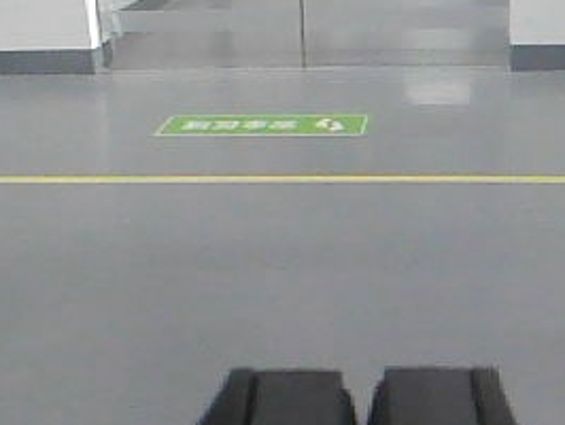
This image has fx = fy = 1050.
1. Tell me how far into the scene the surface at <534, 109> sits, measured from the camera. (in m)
3.683
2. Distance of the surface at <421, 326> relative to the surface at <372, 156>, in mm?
1156
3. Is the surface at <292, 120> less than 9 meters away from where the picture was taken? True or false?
True
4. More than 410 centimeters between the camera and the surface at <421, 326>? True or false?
False
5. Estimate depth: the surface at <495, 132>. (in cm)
344.5
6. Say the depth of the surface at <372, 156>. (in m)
3.256
